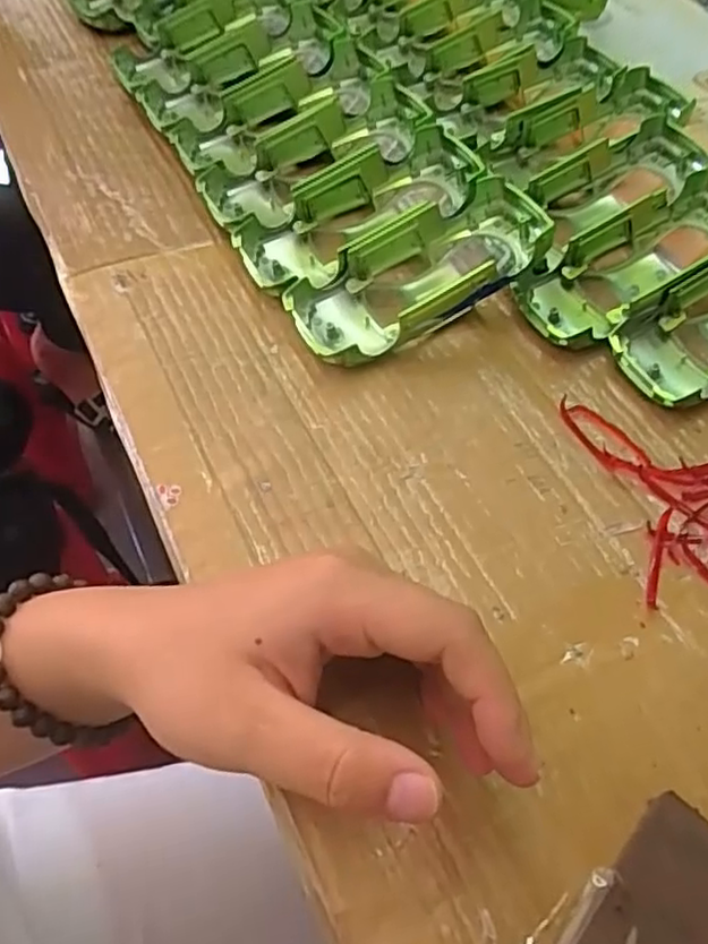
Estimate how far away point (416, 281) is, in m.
0.343
